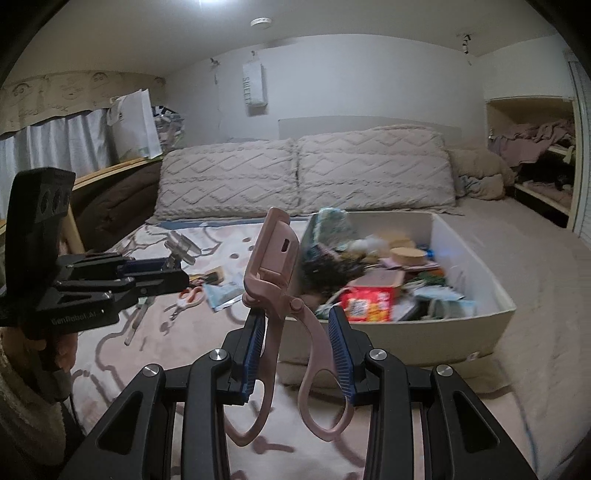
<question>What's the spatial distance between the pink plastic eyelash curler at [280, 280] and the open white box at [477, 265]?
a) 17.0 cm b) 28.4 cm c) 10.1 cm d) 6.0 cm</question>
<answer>b</answer>
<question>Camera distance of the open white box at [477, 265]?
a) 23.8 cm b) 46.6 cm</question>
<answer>a</answer>
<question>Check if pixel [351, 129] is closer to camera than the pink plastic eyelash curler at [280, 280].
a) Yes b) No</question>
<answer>b</answer>
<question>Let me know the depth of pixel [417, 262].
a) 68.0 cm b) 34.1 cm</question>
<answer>b</answer>
